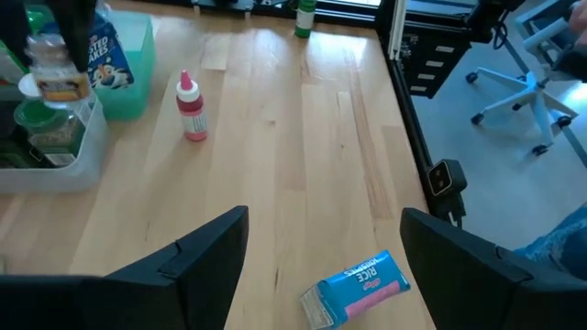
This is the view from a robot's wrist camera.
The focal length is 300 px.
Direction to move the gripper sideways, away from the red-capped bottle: right.
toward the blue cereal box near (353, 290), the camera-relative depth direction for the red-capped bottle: closer
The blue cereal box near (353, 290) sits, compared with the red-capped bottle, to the right in the photo.
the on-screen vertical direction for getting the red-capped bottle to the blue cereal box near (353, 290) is down
